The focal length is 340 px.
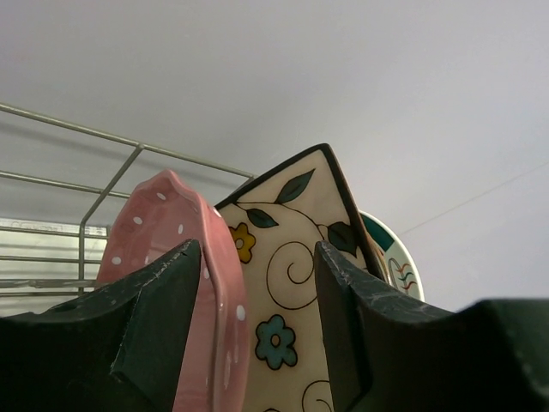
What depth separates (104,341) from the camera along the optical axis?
0.06 metres

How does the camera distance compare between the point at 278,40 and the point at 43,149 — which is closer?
the point at 278,40

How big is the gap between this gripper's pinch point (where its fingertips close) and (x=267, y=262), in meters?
0.10

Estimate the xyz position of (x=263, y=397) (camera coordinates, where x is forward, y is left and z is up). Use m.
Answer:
(0.220, 0.003, -0.124)

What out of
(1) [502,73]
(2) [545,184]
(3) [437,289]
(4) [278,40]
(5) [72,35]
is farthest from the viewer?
(3) [437,289]

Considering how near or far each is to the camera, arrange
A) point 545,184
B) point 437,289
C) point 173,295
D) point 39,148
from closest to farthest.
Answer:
point 173,295, point 39,148, point 545,184, point 437,289

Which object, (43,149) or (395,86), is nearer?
(43,149)

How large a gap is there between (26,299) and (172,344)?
23.6 cm

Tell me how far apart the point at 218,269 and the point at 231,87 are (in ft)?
0.47

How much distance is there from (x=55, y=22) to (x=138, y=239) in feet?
0.48

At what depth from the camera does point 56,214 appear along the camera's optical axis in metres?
0.31

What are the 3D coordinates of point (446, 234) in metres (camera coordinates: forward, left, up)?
(0.641, -0.342, -0.049)

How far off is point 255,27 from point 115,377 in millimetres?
195

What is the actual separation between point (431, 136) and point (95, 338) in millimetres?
393

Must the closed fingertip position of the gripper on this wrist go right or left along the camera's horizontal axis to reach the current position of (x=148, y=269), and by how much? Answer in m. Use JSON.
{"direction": "left", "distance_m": 0.031}

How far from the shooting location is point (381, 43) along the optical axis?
23.5cm

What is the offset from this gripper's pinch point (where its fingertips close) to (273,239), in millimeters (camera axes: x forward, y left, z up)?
(99, -9, -5)

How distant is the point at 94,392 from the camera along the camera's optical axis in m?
0.07

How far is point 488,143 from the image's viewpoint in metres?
0.43

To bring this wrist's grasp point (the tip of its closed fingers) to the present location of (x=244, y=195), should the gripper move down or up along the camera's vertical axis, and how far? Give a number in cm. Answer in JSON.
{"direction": "up", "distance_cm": 2.8}

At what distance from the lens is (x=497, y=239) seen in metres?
0.58

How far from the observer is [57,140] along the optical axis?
240 mm

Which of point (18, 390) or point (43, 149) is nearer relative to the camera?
point (18, 390)

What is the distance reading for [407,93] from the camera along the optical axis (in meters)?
0.29

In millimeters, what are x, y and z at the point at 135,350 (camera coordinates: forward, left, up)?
(78, 31, -33)

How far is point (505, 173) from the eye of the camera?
541 mm

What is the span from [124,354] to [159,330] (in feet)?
0.07
